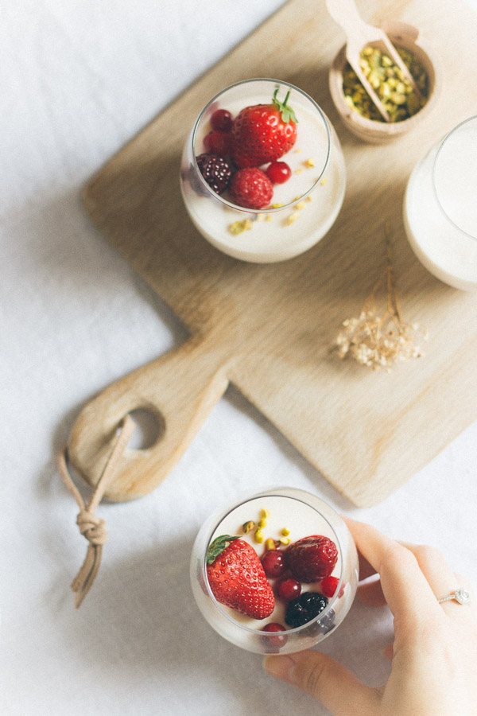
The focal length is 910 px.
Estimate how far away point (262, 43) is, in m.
0.495
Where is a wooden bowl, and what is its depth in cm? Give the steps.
Location: (388, 127)
Opposite edges: (351, 130), (424, 41)
Size in the image = sqrt((424 - 351)**2 + (130 - 41)**2) = 115 px
Real size ~ 6.0 cm
Depth = focal length * real size / size in the image = 910 * 6.0 / 115 = 47.5 cm
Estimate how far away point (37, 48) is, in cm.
51.6
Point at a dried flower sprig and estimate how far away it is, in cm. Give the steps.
Location: (382, 328)
Opposite edges: (374, 368), (387, 225)
Size in the image = sqrt((387 - 374)**2 + (368 - 225)**2) = 144 px
Real size ~ 7.6 cm
Depth = focal length * real size / size in the image = 910 * 7.6 / 144 = 48.0 cm
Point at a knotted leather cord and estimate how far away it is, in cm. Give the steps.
Location: (88, 511)
Opposite edges: (77, 608), (126, 415)
Size in the image = sqrt((126 - 77)**2 + (608 - 415)**2) = 199 px
Real size ~ 10.5 cm
Depth = focal length * real size / size in the image = 910 * 10.5 / 199 = 48.0 cm
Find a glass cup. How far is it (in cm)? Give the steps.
Location: (288, 198)
Opposite edges: (249, 260), (292, 85)
Size in the image = sqrt((292 - 249)**2 + (260 - 85)**2) = 180 px
Real size ~ 9.1 cm
Depth = focal length * real size / size in the image = 910 * 9.1 / 180 = 46.0 cm
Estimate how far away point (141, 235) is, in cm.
49.6
